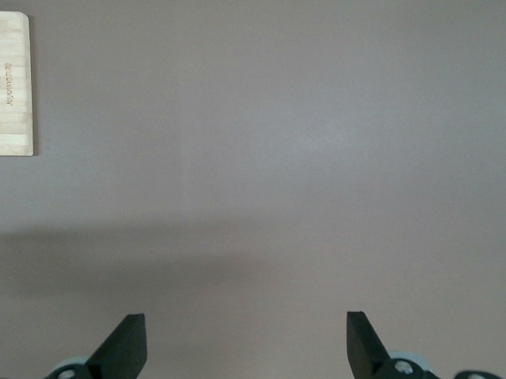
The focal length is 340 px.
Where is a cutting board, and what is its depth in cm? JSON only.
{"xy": [7, 38], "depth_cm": 56.6}
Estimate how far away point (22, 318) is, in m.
0.605
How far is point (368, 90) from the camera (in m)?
0.593
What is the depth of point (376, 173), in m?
0.602
